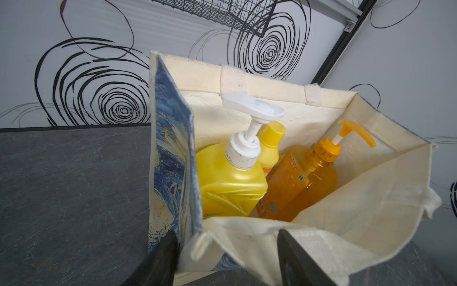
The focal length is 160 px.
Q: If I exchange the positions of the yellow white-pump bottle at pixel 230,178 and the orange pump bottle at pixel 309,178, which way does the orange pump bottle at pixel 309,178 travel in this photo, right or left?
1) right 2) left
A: 2
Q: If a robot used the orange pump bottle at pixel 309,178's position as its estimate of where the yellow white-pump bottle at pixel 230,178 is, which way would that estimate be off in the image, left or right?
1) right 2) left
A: 1
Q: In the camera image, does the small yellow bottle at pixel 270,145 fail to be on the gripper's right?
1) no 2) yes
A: 1
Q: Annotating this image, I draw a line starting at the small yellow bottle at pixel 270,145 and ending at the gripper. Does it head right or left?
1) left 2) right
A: 1
